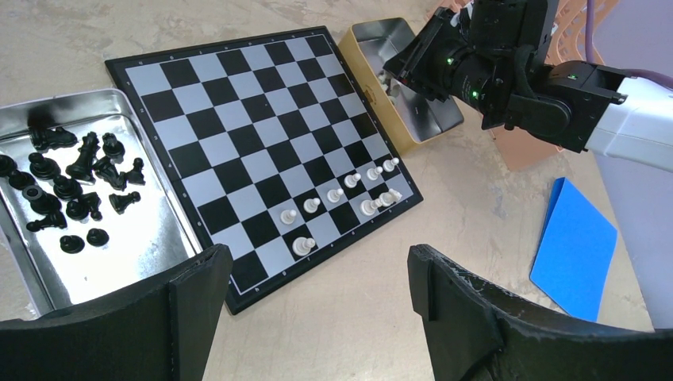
**Question:** Could you figure out which of the surface at (569, 359) and the surface at (598, 245) is farther away?
**Answer:** The surface at (598, 245)

**Question:** Along the viewing direction, how far away is the surface at (438, 177)?
**Answer:** Approx. 0.511 meters

**Question:** how far is the surface at (598, 245) from the surface at (36, 182) in real life
**Answer:** Approx. 0.815 meters

